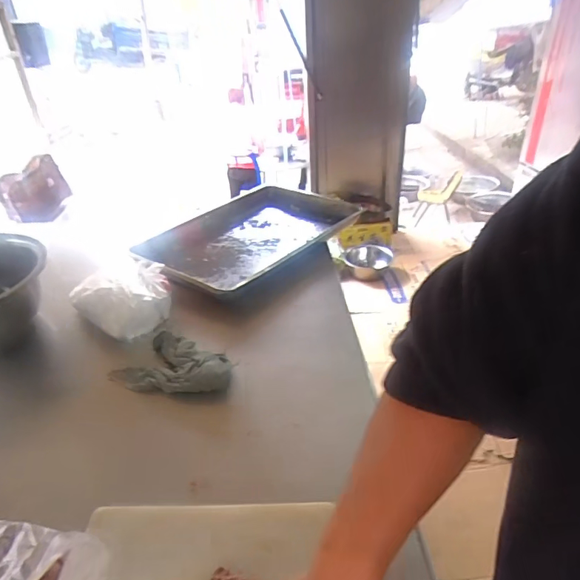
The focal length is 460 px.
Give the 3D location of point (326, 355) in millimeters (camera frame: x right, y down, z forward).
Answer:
(72, 128, 889)

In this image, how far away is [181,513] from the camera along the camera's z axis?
0.590m

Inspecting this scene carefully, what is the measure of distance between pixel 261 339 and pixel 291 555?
472 millimetres

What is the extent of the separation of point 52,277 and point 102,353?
430 millimetres

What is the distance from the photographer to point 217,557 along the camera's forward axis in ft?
1.775

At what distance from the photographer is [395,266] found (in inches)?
109.31

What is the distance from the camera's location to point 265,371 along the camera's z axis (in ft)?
2.743

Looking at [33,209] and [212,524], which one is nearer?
[212,524]

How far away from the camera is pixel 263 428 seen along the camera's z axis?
2.410 feet

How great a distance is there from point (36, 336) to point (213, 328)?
0.364m

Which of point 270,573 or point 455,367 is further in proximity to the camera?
point 270,573

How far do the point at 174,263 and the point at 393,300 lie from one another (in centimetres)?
157.9

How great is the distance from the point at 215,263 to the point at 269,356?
0.454 m

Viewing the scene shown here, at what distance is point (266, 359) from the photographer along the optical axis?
0.867 m

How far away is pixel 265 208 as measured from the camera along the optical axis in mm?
1473

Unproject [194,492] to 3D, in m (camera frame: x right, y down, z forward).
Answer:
(-0.134, 0.285, 0.642)

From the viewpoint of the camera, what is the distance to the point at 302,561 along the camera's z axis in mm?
524

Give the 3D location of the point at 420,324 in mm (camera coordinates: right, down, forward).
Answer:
(104, 28, 365)

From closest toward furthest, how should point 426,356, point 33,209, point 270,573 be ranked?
point 426,356 < point 270,573 < point 33,209

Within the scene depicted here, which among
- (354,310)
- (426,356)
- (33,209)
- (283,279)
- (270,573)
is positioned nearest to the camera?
(426,356)

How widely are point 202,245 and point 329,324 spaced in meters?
0.478

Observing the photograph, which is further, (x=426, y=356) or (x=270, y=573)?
(x=270, y=573)

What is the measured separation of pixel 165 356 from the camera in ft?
2.960
